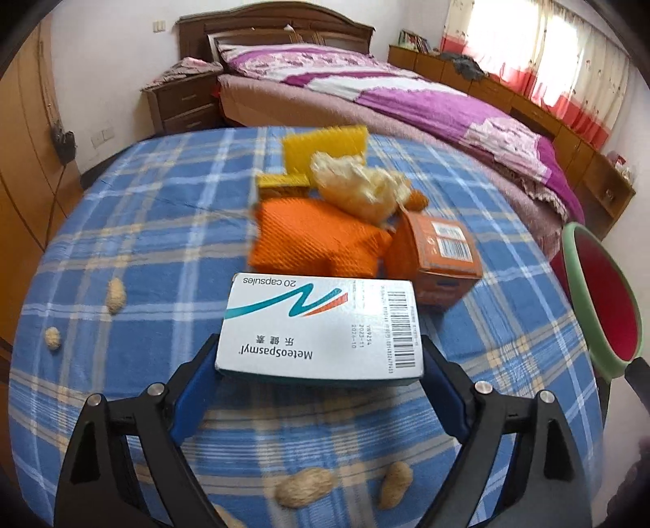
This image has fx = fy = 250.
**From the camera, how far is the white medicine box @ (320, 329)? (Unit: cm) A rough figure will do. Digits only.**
10

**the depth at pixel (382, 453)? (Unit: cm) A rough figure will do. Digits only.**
10

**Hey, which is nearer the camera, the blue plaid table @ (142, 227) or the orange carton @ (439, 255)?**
orange carton

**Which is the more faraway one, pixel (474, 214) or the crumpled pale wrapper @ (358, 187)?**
pixel (474, 214)

